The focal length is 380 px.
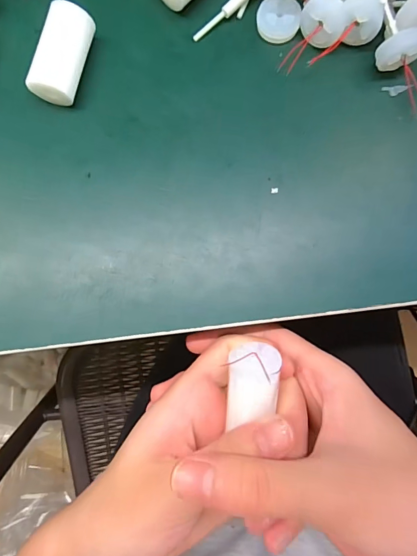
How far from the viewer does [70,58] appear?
17.2 cm

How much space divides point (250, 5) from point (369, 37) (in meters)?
0.060

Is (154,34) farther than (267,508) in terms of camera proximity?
Yes

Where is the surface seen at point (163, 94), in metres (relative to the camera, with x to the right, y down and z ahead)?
(-0.022, -0.089, 0.184)

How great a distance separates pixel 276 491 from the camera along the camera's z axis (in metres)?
0.121

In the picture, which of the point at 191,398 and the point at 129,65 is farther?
the point at 129,65

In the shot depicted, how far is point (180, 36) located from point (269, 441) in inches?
7.46

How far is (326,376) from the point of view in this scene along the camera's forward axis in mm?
163

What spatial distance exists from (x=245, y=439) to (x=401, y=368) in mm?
250

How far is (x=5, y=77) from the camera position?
0.618ft

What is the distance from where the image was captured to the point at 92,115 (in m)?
0.183

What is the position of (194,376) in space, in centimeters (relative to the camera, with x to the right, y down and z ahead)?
(-0.6, 4.4, 16.7)

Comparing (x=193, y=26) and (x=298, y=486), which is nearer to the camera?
(x=298, y=486)

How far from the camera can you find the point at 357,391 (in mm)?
160

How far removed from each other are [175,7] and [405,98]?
0.392 ft

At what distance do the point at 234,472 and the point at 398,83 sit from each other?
7.34 inches

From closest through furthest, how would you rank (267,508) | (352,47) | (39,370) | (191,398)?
1. (267,508)
2. (191,398)
3. (352,47)
4. (39,370)

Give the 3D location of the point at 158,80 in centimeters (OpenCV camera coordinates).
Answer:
(-2.5, -9.6, 18.5)

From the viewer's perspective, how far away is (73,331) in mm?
170

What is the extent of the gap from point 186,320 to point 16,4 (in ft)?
0.600

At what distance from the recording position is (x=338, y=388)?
15.9 centimetres

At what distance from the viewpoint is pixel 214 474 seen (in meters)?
0.125

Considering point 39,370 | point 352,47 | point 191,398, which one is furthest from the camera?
point 39,370
